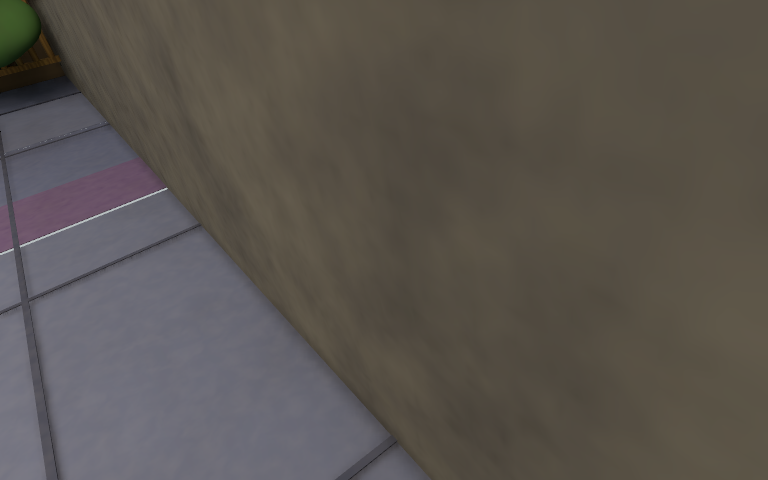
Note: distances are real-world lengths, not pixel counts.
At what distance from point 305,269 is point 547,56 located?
2.175 ft

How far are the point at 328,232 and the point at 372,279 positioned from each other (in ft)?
0.349

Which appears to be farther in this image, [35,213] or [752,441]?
[35,213]

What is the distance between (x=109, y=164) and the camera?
227.0cm

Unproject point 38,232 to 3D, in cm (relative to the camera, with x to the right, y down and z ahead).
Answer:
(-129.1, -2.8, 178.6)

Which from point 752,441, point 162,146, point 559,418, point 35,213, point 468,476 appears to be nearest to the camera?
point 752,441

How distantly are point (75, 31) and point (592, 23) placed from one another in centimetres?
250.8

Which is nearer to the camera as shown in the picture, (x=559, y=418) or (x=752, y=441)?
(x=752, y=441)

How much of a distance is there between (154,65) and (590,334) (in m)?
1.151

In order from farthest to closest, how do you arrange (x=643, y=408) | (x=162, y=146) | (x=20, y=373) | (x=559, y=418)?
(x=162, y=146), (x=20, y=373), (x=559, y=418), (x=643, y=408)

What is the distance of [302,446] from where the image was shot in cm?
91.5

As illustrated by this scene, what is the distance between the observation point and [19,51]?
3106mm

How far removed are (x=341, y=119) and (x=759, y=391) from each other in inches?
16.26

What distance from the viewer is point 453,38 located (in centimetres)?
33.1

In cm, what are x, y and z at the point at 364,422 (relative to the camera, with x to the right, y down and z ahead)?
(-3.8, 35.9, 93.9)

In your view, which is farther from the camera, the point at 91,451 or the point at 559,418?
the point at 91,451

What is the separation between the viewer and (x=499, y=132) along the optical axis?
335 mm

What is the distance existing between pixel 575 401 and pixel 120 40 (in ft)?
4.836

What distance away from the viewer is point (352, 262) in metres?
0.671

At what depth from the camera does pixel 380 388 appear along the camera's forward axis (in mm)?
830

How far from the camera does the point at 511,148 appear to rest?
33.3cm

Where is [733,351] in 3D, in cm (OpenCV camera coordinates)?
(19.5, 6.2, 26.7)

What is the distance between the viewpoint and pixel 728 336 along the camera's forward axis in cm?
26.5
